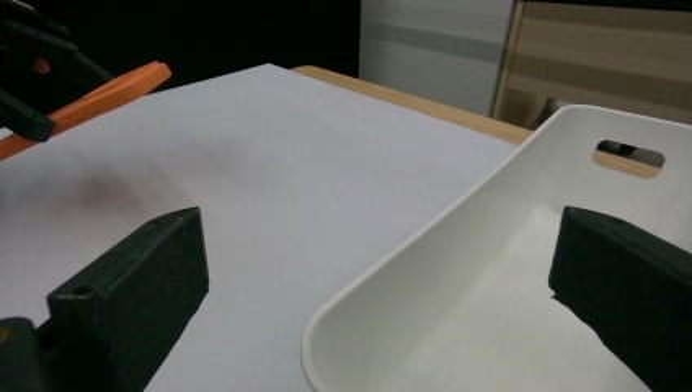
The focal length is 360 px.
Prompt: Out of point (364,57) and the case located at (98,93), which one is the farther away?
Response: point (364,57)

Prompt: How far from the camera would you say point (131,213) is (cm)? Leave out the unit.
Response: 32.7

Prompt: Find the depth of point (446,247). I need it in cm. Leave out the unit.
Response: 17.9

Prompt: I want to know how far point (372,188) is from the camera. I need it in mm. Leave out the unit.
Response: 347

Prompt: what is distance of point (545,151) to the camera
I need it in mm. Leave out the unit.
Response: 256

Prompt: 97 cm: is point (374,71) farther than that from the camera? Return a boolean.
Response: true

